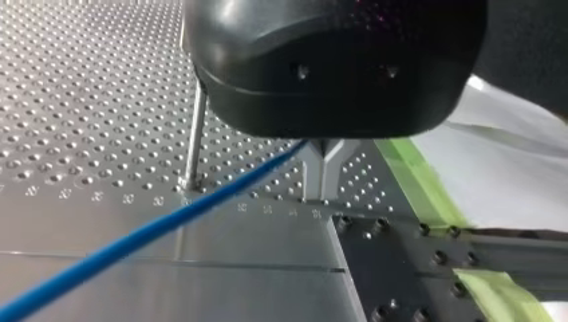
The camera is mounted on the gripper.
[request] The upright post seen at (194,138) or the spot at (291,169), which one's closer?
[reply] The upright post seen at (194,138).
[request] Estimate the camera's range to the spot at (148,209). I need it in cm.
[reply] ~28.0 cm.
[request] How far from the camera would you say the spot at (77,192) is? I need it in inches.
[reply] ~10.9 in.
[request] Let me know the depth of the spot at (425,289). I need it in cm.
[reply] ~28.4 cm.
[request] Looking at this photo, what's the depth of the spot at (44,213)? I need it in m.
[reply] ~0.255 m.
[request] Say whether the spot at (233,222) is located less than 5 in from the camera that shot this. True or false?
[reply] False.
